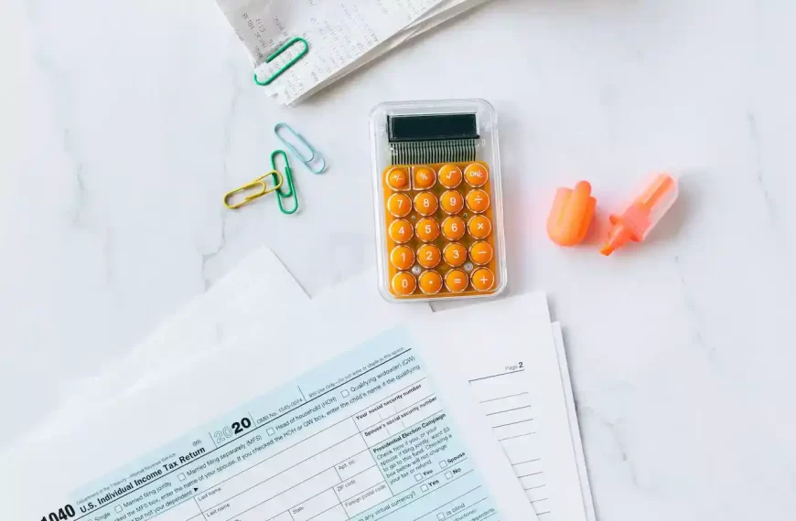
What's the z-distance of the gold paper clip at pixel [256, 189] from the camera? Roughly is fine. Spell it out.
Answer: forty-nine centimetres
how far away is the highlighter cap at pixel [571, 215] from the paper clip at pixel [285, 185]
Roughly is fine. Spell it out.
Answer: thirteen centimetres
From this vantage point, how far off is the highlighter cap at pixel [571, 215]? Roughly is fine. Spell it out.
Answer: forty-eight centimetres
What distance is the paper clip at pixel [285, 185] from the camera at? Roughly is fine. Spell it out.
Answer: forty-nine centimetres
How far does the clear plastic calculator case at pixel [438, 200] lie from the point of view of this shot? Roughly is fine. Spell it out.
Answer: forty-nine centimetres
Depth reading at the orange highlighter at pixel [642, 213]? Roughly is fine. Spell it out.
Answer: forty-eight centimetres
